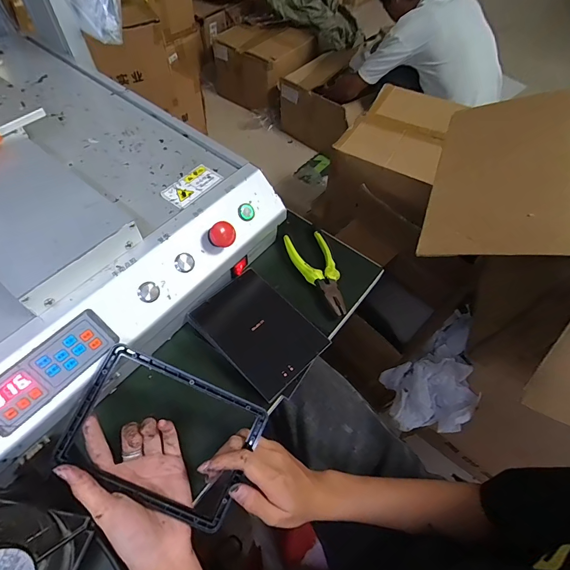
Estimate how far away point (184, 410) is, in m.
0.326
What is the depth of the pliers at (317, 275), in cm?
48.3
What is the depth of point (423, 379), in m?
0.604
